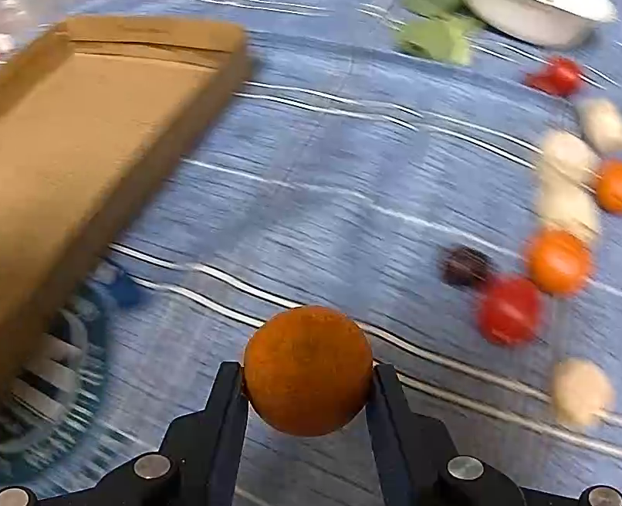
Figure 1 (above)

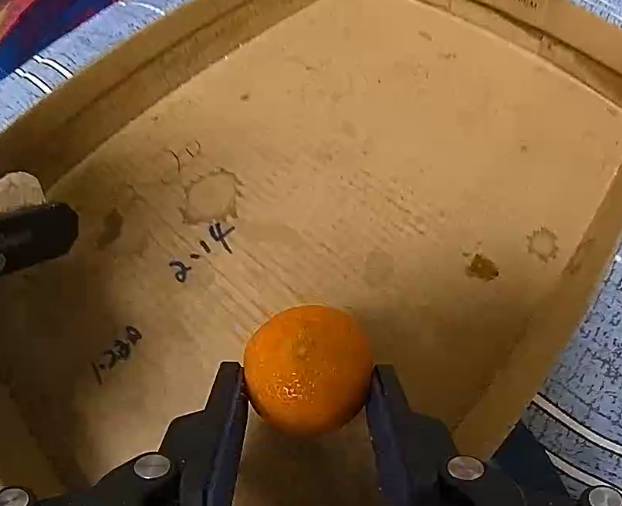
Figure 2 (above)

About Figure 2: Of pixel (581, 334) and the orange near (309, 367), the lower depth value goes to the orange near (309, 367).
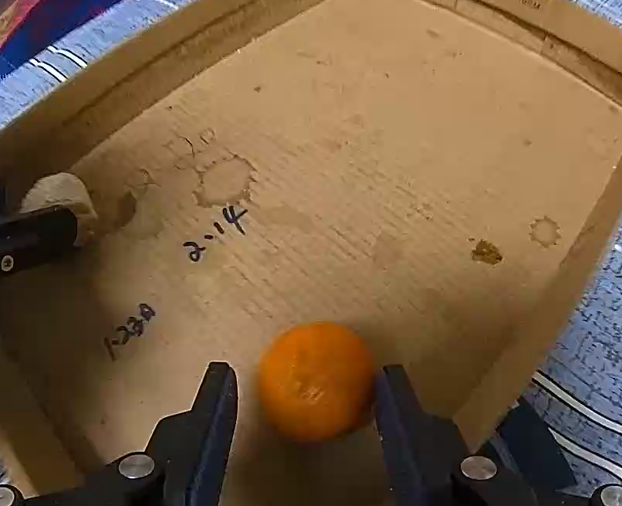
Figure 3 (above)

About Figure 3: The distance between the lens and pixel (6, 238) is 5 inches.
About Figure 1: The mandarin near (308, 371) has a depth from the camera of 4 inches.
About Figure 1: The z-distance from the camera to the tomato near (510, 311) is 7 inches.
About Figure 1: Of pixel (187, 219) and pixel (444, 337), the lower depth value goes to pixel (444, 337).
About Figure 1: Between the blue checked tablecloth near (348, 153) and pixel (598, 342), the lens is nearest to pixel (598, 342).
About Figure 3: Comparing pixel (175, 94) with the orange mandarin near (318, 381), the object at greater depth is pixel (175, 94).
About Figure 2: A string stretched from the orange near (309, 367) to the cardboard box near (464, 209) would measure 4 inches.
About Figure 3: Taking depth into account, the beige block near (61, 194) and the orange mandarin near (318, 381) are 5 inches apart.
